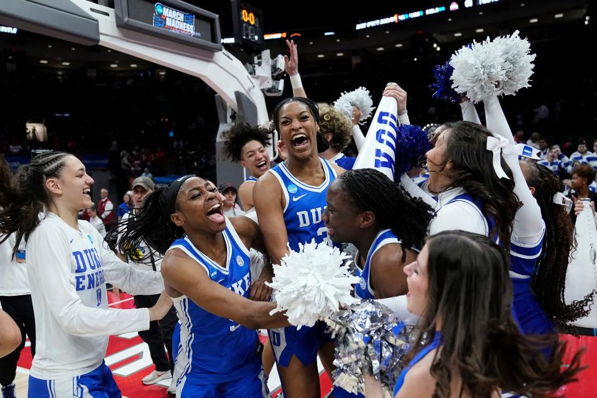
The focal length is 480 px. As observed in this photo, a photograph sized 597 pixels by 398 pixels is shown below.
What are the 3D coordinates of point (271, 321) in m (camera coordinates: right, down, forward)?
(-0.10, 0.47, 1.86)

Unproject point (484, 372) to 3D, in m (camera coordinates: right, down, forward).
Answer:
(0.43, 0.41, 1.13)

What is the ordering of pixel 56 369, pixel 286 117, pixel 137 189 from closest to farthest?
pixel 56 369 < pixel 286 117 < pixel 137 189

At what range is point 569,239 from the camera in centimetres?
231

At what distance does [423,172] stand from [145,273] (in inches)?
65.0

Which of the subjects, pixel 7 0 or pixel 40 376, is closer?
pixel 40 376

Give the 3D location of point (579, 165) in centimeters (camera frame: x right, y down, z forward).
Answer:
(328, -39, 567)

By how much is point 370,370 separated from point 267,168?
2.92 meters

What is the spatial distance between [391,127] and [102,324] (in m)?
1.65

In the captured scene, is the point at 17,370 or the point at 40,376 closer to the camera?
the point at 40,376

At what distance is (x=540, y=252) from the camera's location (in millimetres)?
2268

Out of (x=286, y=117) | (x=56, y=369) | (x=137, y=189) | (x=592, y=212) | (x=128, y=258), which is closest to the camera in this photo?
(x=56, y=369)

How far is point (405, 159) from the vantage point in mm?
2529

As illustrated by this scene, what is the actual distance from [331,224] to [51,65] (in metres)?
24.4

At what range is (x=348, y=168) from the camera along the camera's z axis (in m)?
3.33

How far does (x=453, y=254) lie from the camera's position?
1.22 metres

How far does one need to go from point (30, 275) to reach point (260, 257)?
1.10m

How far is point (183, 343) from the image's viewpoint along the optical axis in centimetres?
228

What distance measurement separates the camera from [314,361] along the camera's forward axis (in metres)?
2.35

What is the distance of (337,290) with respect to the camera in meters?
1.56

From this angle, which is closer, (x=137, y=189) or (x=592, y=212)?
(x=592, y=212)

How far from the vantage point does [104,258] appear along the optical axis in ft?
8.56

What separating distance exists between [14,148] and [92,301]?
1576 cm
